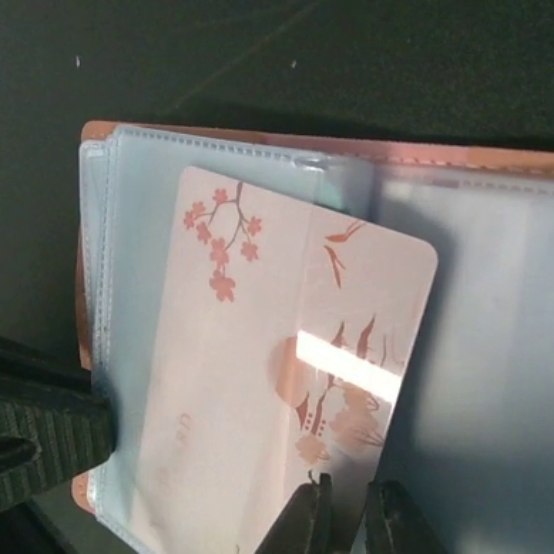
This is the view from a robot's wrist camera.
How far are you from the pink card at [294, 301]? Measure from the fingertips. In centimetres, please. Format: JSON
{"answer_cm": 3.7}

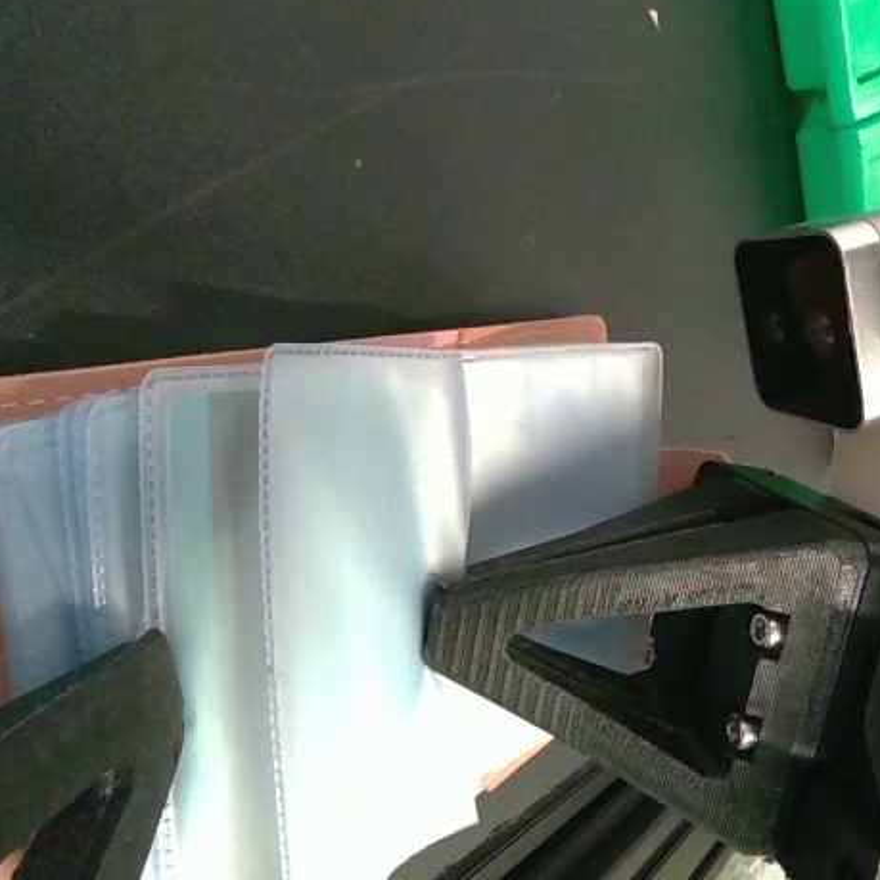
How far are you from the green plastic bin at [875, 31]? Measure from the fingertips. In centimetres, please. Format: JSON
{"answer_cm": 30.1}

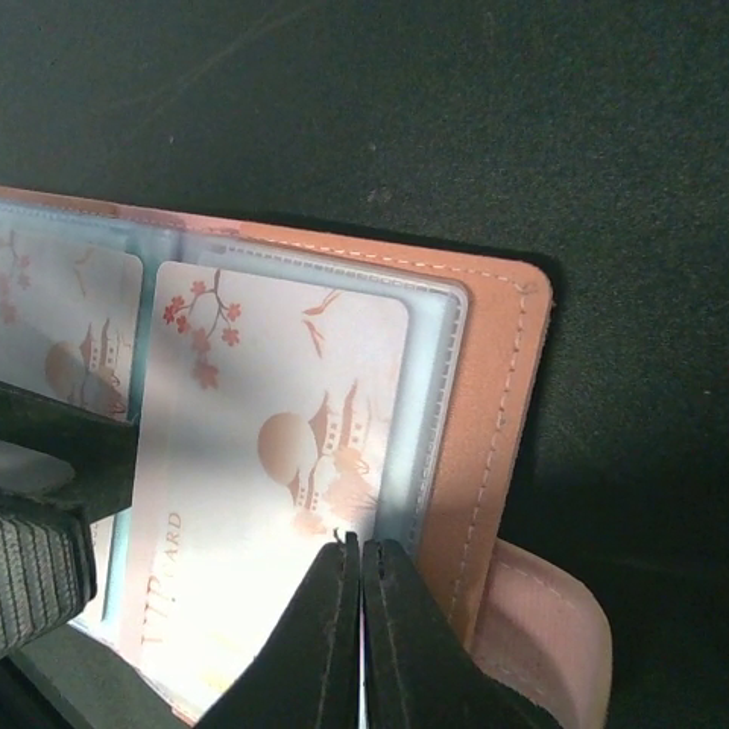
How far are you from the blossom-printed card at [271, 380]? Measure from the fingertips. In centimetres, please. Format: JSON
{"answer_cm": 3.5}

